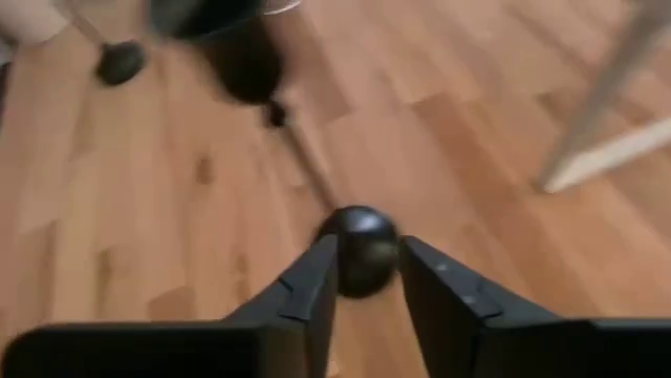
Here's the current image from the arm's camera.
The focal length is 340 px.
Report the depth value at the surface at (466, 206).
10.0in

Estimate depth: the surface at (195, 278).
11.0in

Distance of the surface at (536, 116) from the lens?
10.7in

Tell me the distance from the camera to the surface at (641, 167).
9.3in

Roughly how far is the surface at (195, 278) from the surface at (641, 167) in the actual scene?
13.6in

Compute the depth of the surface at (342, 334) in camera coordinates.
9.3in

